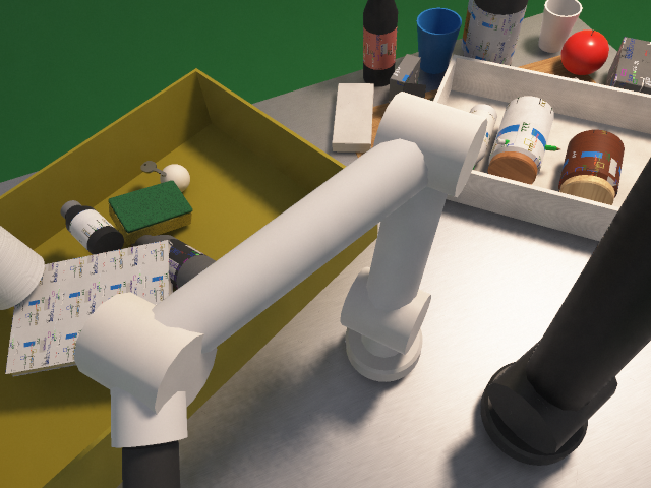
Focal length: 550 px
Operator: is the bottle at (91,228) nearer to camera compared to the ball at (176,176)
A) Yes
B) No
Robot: A)
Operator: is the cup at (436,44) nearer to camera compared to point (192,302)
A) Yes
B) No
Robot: B)
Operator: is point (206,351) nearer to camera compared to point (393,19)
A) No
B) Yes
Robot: B)
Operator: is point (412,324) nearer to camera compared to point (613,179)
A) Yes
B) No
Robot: A)
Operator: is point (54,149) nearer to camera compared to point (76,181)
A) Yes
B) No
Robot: B)
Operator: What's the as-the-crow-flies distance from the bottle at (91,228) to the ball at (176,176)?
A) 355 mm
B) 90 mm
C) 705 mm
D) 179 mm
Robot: D)
